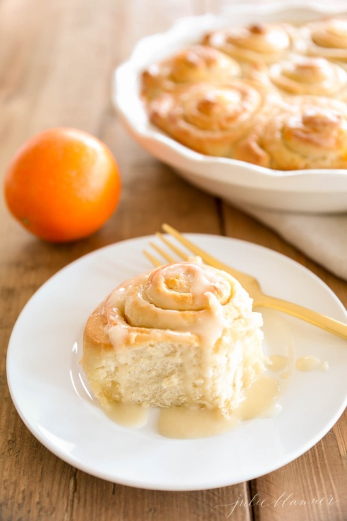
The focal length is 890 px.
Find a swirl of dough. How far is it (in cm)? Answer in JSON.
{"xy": [175, 340], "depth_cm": 43.3}
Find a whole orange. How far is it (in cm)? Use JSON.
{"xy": [63, 184], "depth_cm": 54.0}
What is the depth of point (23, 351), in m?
0.470
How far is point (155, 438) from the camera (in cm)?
42.8
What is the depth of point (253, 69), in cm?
64.8
